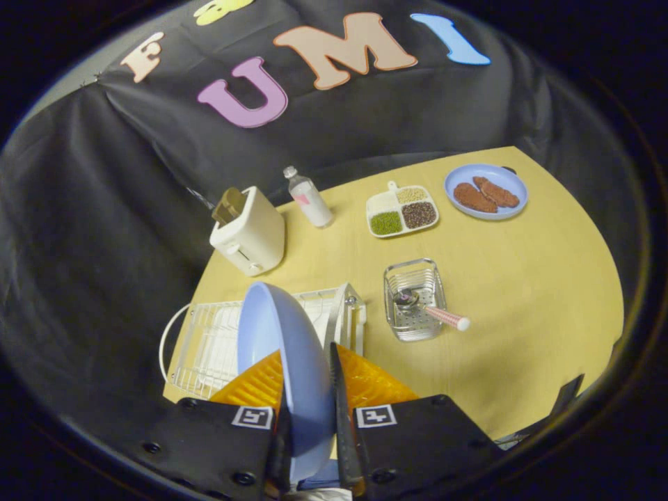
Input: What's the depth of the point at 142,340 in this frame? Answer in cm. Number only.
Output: 50.9
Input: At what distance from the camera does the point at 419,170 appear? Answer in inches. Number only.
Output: 24.5
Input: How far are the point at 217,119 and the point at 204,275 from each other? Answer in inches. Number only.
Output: 26.9
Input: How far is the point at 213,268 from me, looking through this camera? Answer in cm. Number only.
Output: 73.9
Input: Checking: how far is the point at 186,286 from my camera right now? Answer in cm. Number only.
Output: 77.5
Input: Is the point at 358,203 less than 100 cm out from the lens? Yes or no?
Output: Yes.
